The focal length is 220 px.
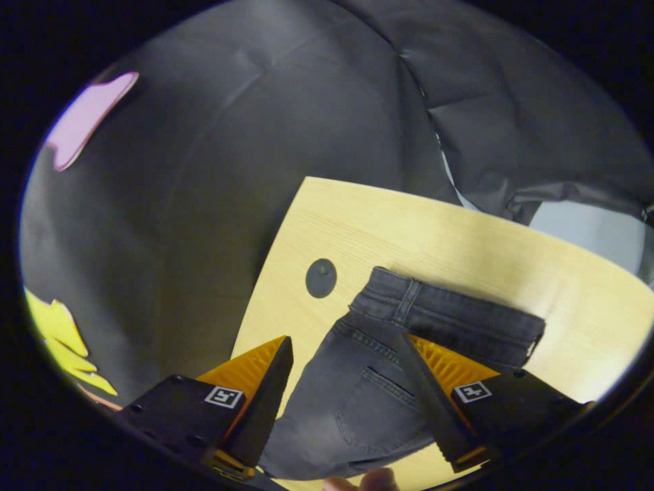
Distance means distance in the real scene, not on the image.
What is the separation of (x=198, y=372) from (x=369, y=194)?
0.34 meters

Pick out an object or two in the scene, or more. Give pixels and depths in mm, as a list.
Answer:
- round grommet (319, 277): 191 mm

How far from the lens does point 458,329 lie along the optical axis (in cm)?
10.0

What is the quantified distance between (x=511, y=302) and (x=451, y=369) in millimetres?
53

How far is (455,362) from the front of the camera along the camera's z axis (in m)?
0.09

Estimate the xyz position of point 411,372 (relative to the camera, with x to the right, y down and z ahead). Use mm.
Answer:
(47, 82, 99)

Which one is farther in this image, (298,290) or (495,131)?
(495,131)

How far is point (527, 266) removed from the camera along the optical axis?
0.08m

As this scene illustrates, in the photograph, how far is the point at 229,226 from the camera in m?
0.21

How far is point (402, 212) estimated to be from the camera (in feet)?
0.51

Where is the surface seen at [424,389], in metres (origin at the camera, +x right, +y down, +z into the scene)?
(0.047, 0.081, 0.079)

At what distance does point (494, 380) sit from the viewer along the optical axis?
5.7cm

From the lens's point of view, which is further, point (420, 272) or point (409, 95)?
point (409, 95)

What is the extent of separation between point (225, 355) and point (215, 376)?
0.23 m

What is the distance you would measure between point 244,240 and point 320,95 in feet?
0.71

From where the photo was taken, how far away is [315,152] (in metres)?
0.24

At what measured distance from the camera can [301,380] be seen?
0.17m

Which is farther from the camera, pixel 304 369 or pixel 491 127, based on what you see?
pixel 491 127
